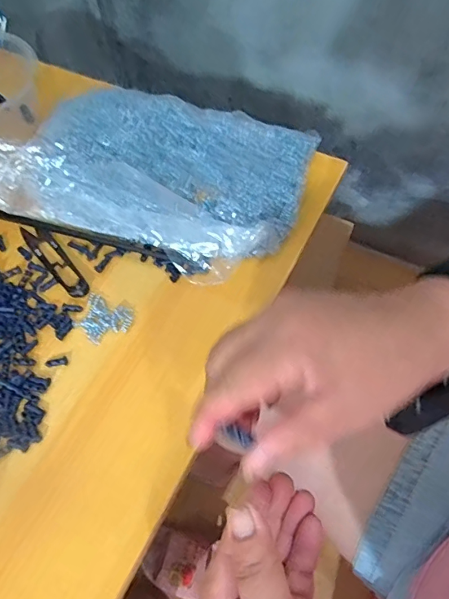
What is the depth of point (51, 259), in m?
0.387
